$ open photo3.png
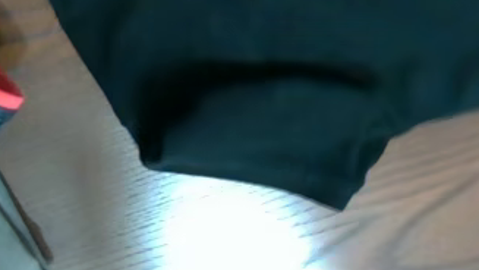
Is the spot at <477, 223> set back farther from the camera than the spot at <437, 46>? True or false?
True
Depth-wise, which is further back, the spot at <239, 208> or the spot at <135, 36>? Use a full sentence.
Of the spot at <239, 208> and the spot at <135, 36>, the more distant from the viewpoint is the spot at <239, 208>.
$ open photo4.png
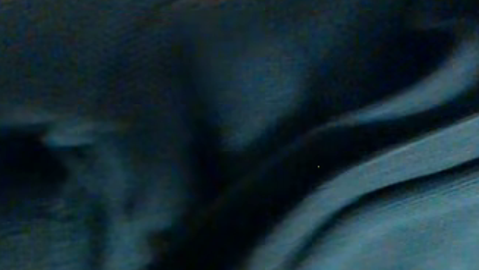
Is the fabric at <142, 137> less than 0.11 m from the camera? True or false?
False
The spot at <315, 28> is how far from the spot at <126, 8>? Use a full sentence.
Measured point to point, the spot at <126, 8> and the spot at <315, 28> are 0.048 m apart.
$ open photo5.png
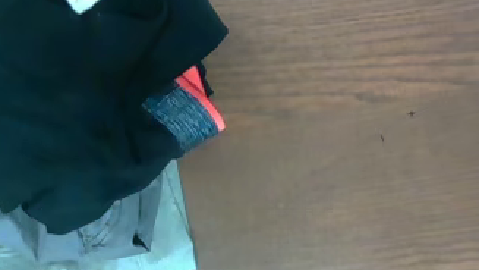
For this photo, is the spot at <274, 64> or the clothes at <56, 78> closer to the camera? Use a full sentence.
For the spot at <274, 64> versus the clothes at <56, 78>, closer to the camera is the clothes at <56, 78>.
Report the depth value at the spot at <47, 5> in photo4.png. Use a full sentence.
Relative to the camera, the spot at <47, 5> in photo4.png sits at a depth of 0.117 m.
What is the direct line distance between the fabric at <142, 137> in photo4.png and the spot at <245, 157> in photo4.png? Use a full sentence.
The 3D distance between the fabric at <142, 137> in photo4.png and the spot at <245, 157> in photo4.png comes to 0.031 m.
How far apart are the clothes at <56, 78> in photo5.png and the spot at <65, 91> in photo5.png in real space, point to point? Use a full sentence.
A straight line from the clothes at <56, 78> in photo5.png to the spot at <65, 91> in photo5.png would be 0.011 m long.
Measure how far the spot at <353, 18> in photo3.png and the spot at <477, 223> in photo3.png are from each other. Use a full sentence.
The spot at <353, 18> in photo3.png and the spot at <477, 223> in photo3.png are 0.193 m apart.
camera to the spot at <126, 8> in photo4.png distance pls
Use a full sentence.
The depth at the spot at <126, 8> in photo4.png is 0.118 m.
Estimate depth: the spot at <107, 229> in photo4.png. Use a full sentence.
The z-distance from the camera to the spot at <107, 229> in photo4.png is 0.147 m.
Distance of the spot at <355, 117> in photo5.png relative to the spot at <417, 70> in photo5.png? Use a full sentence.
Between the spot at <417, 70> in photo5.png and the spot at <355, 117> in photo5.png, the distance is 0.080 m.
